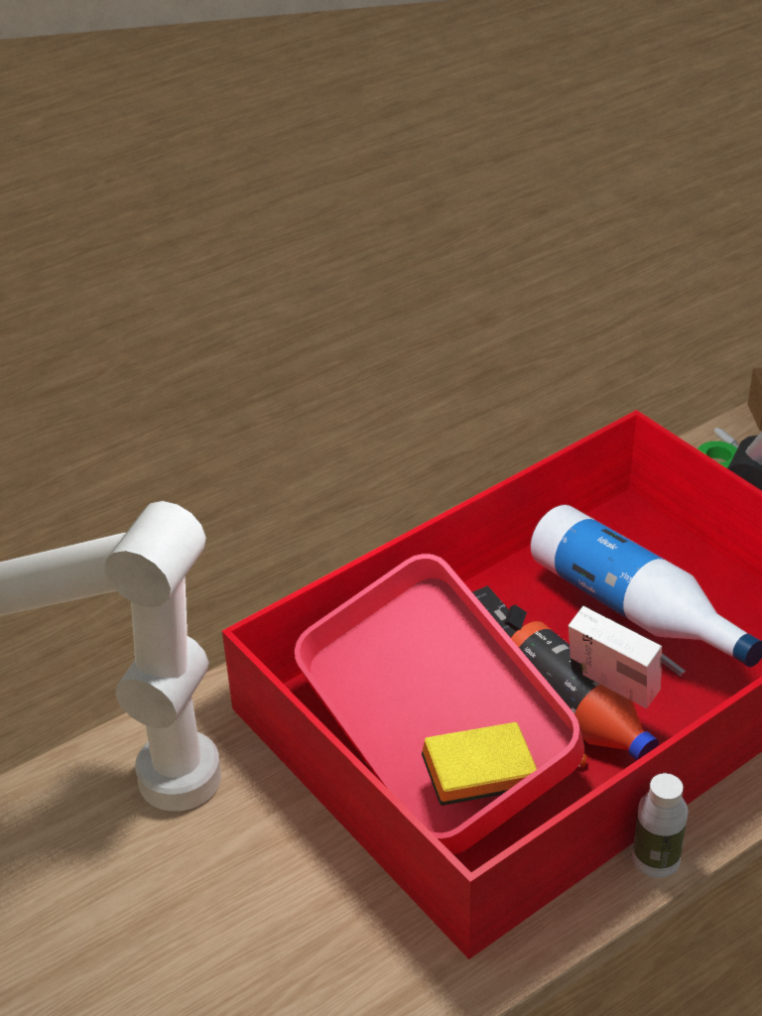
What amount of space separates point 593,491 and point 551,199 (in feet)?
6.93

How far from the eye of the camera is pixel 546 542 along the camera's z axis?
1729mm

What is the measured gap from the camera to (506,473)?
3.02 metres

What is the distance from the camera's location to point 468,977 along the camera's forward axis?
4.607 feet

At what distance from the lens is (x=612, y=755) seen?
1.60 metres

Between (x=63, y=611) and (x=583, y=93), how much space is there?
2.35 meters

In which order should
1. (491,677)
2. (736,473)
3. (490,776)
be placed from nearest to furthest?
(490,776) → (491,677) → (736,473)

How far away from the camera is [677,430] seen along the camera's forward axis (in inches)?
122.53

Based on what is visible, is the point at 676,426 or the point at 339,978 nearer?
the point at 339,978

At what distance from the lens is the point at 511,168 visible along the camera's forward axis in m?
3.98

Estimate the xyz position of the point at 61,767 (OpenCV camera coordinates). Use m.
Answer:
(-0.337, 0.273, 1.608)

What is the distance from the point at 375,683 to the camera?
1.62 metres

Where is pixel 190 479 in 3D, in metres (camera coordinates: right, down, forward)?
(-0.379, -0.056, 3.033)

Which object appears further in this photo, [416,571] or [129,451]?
[129,451]

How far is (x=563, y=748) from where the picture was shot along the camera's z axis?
1.53m

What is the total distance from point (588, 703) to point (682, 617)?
0.448 feet

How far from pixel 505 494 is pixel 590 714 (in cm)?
31.1
